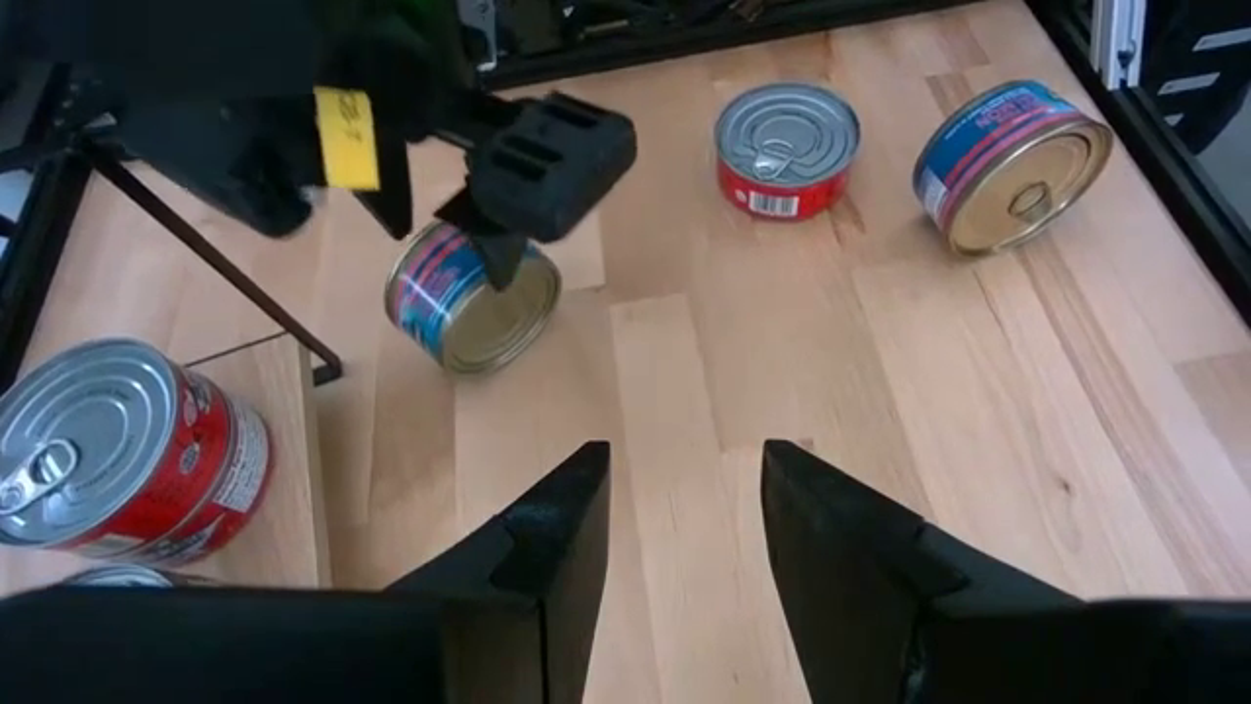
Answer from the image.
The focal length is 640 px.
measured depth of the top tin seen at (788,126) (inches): 15
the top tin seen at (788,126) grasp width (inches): 3
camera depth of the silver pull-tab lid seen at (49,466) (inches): 10
